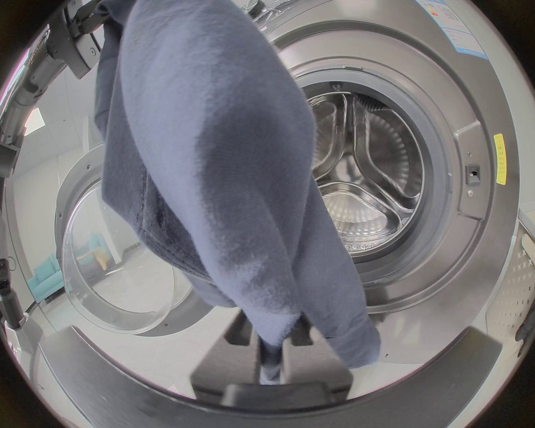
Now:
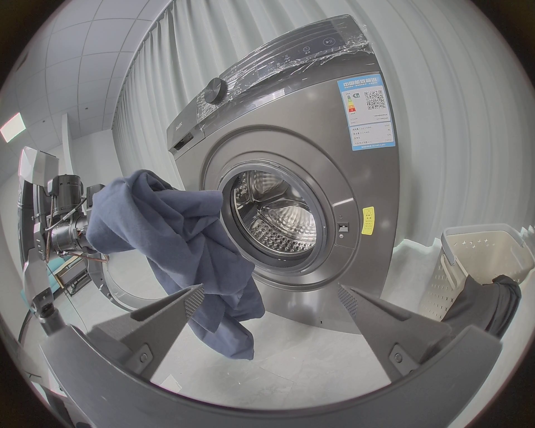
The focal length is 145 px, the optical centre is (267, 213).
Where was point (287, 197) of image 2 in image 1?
[332, 181]
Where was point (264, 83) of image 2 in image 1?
out of view
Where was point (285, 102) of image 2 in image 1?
out of view
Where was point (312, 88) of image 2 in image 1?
out of view
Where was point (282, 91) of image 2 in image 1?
out of view
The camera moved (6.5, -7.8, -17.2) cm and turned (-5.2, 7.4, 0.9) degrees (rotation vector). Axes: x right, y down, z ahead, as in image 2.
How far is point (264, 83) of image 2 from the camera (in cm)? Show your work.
In image 1: out of view, so can't triangulate
Depth ≈ 19.5 cm
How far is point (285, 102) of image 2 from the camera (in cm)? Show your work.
In image 1: out of view, so can't triangulate
Depth ≈ 20.2 cm
